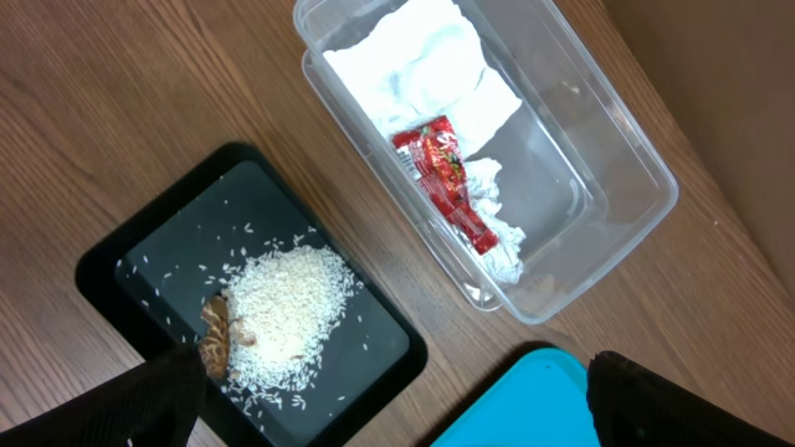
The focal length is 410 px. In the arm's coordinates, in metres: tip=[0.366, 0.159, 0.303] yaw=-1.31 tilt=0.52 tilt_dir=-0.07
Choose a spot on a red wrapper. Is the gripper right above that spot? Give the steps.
Red wrapper: at (444, 180)
Where the gripper would land: (341, 270)
Gap right in the picture ≈ 0.094 m
Gap up in the picture ≈ 0.087 m
Picture right, in the arm's axes = (cos(yaw), sin(yaw)) = (cos(-1.31), sin(-1.31)) = (0.258, -0.966)
Picture up, in the arm's axes = (-sin(yaw), cos(yaw)) = (0.966, 0.258)
Move = gap right × picture right + gap up × picture up = 0.094 × (0.258, -0.966) + 0.087 × (0.966, 0.258) = (0.108, -0.068) m
Goal = tip + move = (0.366, 0.159) + (0.108, -0.068) = (0.474, 0.091) m
Distance to move = √(0.108² + (-0.068)²) = 0.128 m
Lined up (within 0.02 m)? 0.128 ≥ 0.02, so no
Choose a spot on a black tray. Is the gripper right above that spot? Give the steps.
Black tray: at (137, 268)
Where the gripper would land: (341, 270)
Gap right in the picture ≈ -0.186 m
Gap up in the picture ≈ 0.002 m
Picture right, in the arm's axes = (cos(yaw), sin(yaw)) = (cos(-1.31), sin(-1.31)) = (0.258, -0.966)
Picture up, in the arm's axes = (-sin(yaw), cos(yaw)) = (0.966, 0.258)
Move = gap right × picture right + gap up × picture up = -0.186 × (0.258, -0.966) + 0.002 × (0.966, 0.258) = (-0.046, 0.180) m
Goal = tip + move = (0.366, 0.159) + (-0.046, 0.180) = (0.320, 0.339) m
Distance to move = √((-0.046)² + 0.180²) = 0.186 m
Lined up (within 0.02 m)? 0.186 ≥ 0.02, so no
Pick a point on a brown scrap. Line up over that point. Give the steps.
Brown scrap: at (219, 334)
Where the gripper would land: (341, 270)
Gap right in the picture ≈ -0.109 m
Gap up in the picture ≈ -0.056 m
Picture right, in the arm's axes = (cos(yaw), sin(yaw)) = (cos(-1.31), sin(-1.31)) = (0.258, -0.966)
Picture up, in the arm's axes = (-sin(yaw), cos(yaw)) = (0.966, 0.258)
Move = gap right × picture right + gap up × picture up = -0.109 × (0.258, -0.966) + (-0.056) × (0.966, 0.258) = (-0.082, 0.091) m
Goal = tip + move = (0.366, 0.159) + (-0.082, 0.091) = (0.284, 0.250) m
Distance to move = √((-0.082)² + 0.091²) = 0.122 m
Lined up before the move (within 0.02 m)? 0.122 ≥ 0.02, so no
